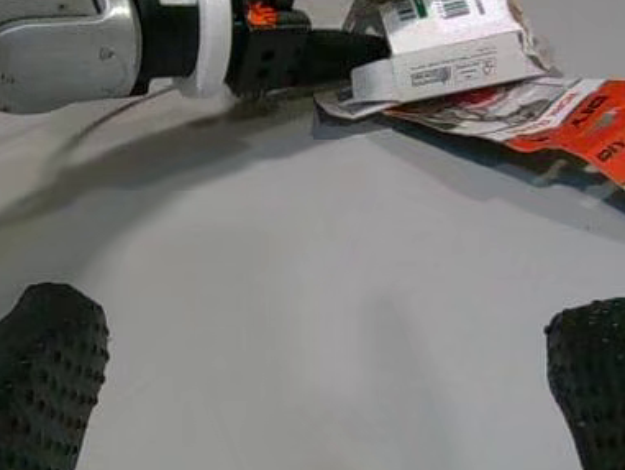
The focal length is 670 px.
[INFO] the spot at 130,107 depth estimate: 36 centimeters
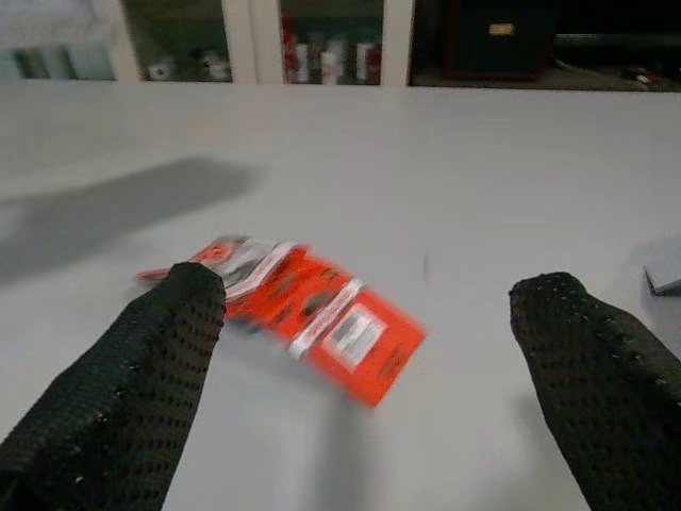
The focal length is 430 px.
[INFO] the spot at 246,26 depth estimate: 93 centimeters
